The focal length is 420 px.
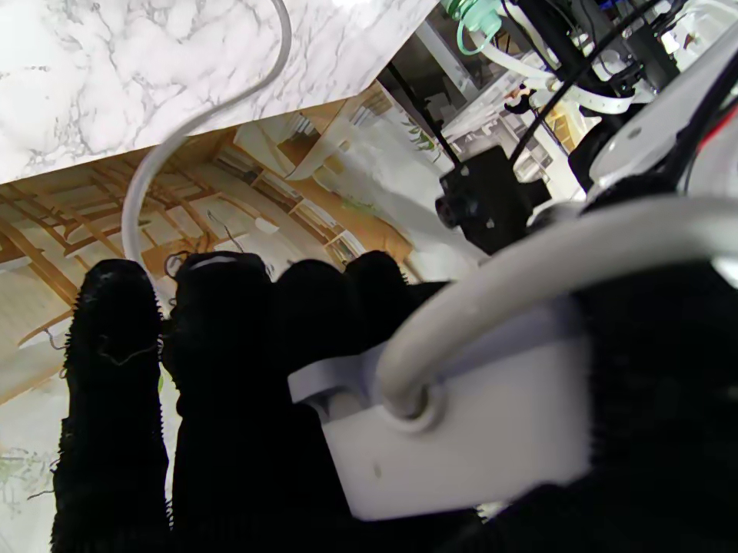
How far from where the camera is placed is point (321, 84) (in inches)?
27.89

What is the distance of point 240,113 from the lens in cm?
59.4

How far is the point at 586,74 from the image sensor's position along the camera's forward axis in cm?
85.3

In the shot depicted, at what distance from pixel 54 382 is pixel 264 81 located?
0.482m

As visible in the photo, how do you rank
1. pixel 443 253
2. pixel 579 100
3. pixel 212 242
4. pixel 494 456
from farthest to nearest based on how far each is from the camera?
pixel 443 253
pixel 579 100
pixel 212 242
pixel 494 456

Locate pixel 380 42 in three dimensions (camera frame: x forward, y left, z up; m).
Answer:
(0.722, -0.017, 0.398)

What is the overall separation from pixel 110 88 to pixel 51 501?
44.9 centimetres

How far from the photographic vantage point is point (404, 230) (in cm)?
111.9

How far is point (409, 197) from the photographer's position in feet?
4.081

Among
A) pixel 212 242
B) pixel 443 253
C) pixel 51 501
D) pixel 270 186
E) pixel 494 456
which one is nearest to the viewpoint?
pixel 494 456

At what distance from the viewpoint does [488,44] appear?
0.843 metres

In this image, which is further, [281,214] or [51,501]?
[281,214]

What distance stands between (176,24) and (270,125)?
2.606 feet

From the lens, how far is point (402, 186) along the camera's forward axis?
1.255 metres

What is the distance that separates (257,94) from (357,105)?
0.765 m

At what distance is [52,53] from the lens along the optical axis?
12.02 inches

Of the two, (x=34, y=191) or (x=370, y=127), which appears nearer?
(x=34, y=191)

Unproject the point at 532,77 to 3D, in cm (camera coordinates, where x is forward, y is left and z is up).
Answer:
(89.7, -32.9, 40.5)

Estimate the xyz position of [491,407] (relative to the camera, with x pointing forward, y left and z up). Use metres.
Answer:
(0.068, -0.019, -0.021)

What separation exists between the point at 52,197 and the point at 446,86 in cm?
235.9

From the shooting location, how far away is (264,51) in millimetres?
507

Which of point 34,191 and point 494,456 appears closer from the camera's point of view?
point 494,456

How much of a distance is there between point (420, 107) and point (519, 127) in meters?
2.247
